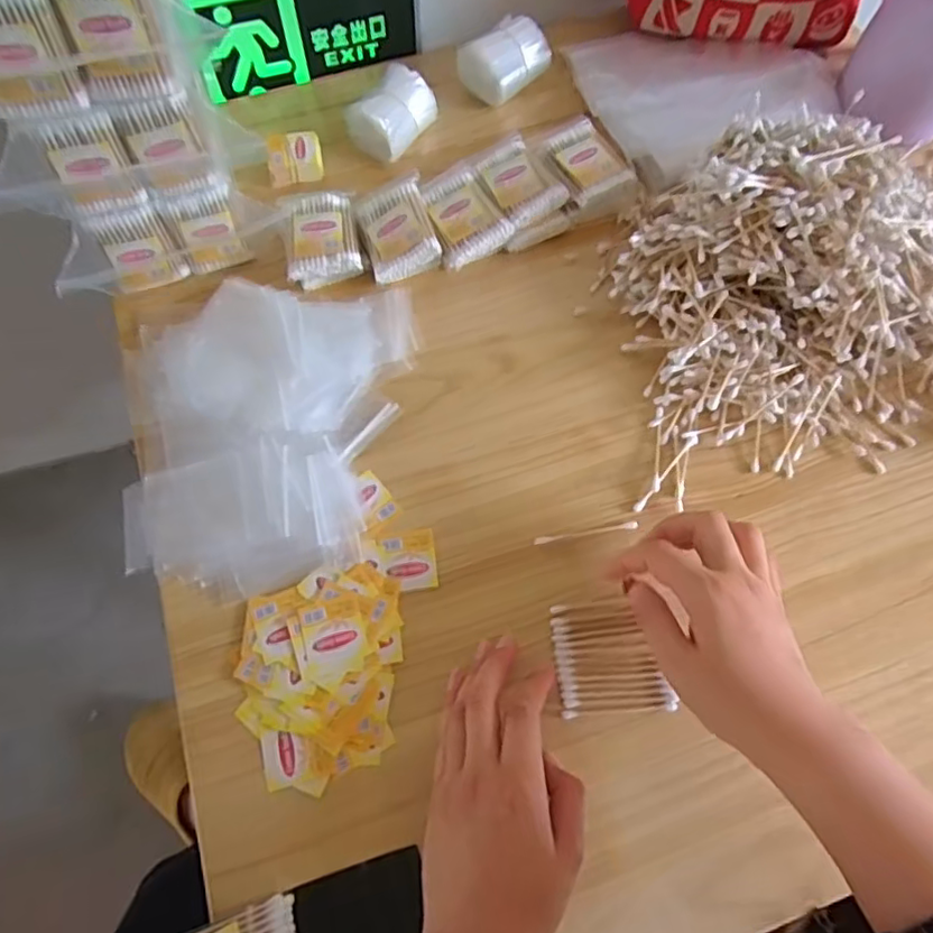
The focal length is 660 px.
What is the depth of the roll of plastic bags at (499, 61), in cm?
62.8
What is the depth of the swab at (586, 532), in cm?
44.9
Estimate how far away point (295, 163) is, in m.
0.58
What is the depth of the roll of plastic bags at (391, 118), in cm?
60.3
